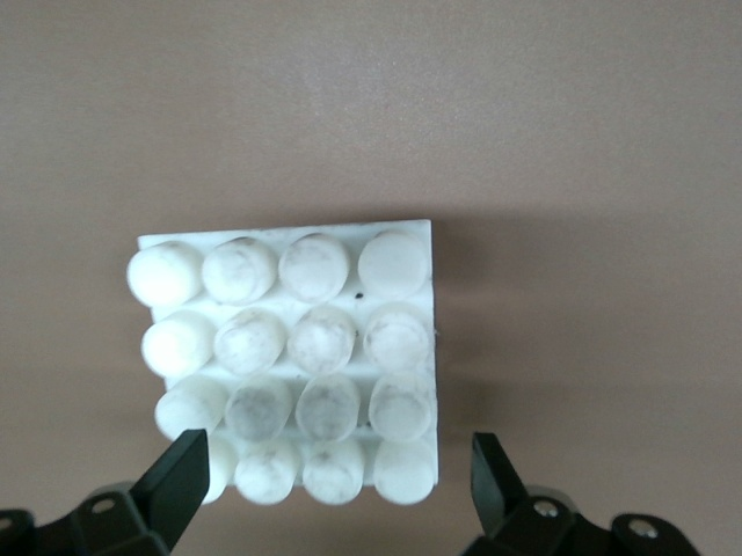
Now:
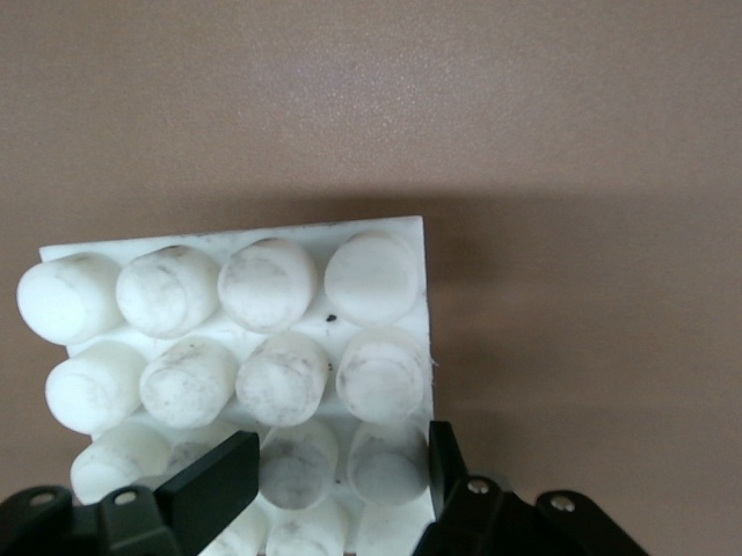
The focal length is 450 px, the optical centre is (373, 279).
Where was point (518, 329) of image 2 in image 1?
[509, 307]
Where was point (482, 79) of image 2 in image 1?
[483, 117]
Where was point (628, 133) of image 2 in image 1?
[592, 159]
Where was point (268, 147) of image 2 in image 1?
[321, 165]
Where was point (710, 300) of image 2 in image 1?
[656, 286]
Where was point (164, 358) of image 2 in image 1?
[234, 321]
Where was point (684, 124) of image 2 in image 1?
[633, 153]
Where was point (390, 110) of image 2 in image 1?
[413, 139]
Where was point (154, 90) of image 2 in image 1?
[237, 121]
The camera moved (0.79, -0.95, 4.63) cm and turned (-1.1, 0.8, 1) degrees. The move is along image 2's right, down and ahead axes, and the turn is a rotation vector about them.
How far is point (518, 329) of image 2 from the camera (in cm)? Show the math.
Same point in image 1: (509, 307)
Lens distortion: small
Without the rotation = (509, 307) rotated by (1.1, -0.8, -1) degrees = (502, 296)
Parallax in y = 296 - 329 = -33 px
Pixels from centre = 296 - 279 = 17 px
Depth = (focal length · move down - pixels from centre · move ahead) / parallax = (450 · (-0.95) - 17 · 4.63) / (-33) = (-427.5 - 78.71) / (-33) = -506.21 / (-33) = 15.3 cm
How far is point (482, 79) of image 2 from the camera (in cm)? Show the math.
Same point in image 1: (483, 117)
Lens distortion: small
Without the rotation = (483, 117) rotated by (1.1, -0.8, -1) degrees = (474, 106)
Parallax in y = 106 - 79 = 27 px
Pixels from centre = 106 - 279 = -173 px
Depth = (focal length · move down - pixels from centre · move ahead) / parallax = (450 · (-0.95) - (-173) · 4.63) / 27 = (-427.5 - (-800.99)) / 27 = 373.49 / 27 = 13.8 cm
